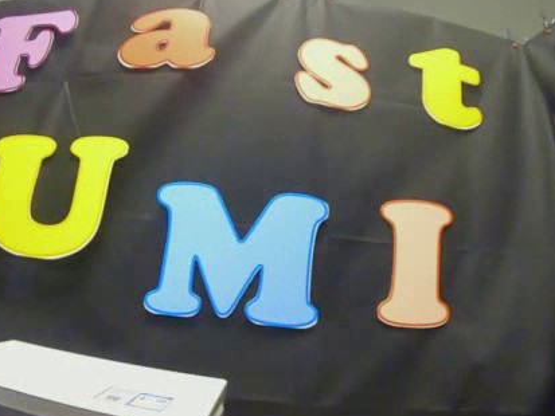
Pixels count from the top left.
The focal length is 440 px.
Measured from the camera, the closer of pixel 249,279 and pixel 378,86 is pixel 249,279.
Measured in 3D, the distance from pixel 43,146 to pixel 250,94 is 19.4 inches.
The camera's distance to pixel 409,146 comes out to 37.0 inches.
